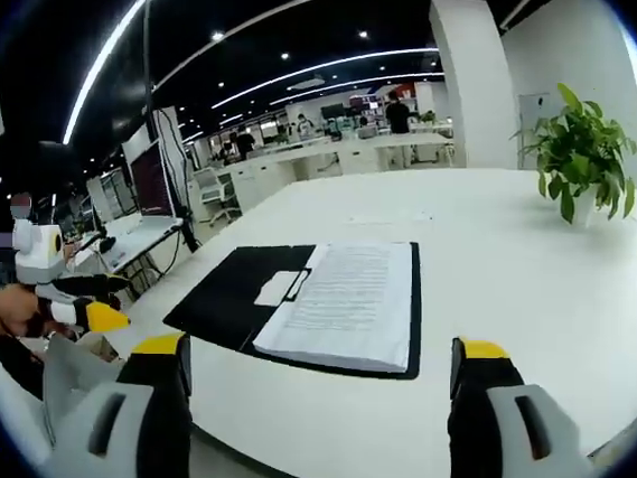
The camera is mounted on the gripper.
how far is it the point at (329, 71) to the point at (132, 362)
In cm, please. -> I'd say 687.4 centimeters.
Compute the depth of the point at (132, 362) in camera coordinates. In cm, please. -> That's 8.7 centimeters.
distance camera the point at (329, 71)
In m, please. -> I'd estimate 5.195 meters.
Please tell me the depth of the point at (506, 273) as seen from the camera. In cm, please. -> Around 32.1 centimeters.
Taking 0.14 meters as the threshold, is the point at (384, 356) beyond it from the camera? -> yes
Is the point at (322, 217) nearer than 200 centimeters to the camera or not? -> yes
